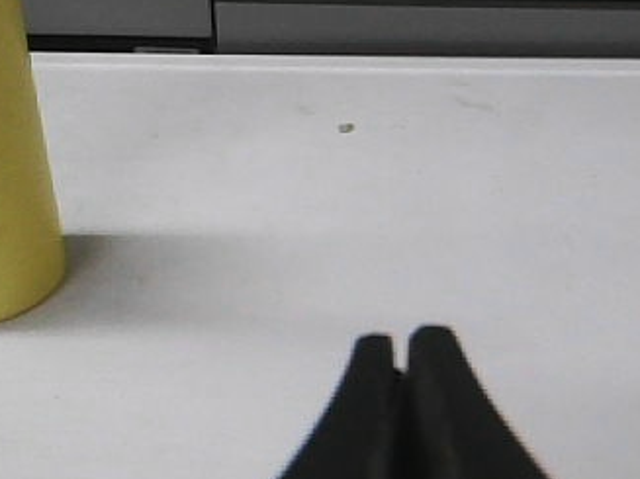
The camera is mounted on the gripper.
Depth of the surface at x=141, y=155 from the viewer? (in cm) 49.3 centimetres
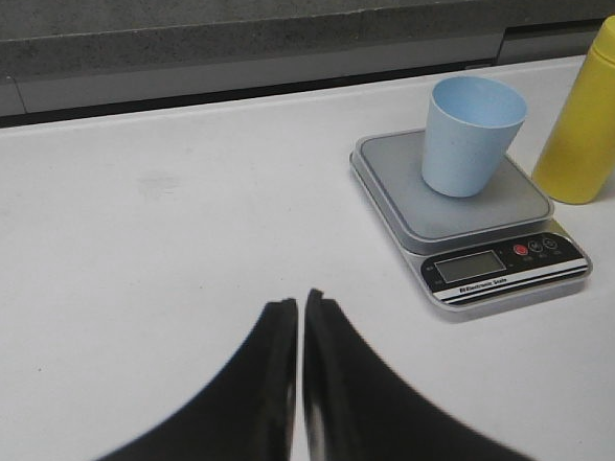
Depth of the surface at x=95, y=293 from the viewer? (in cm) 40.4 centimetres
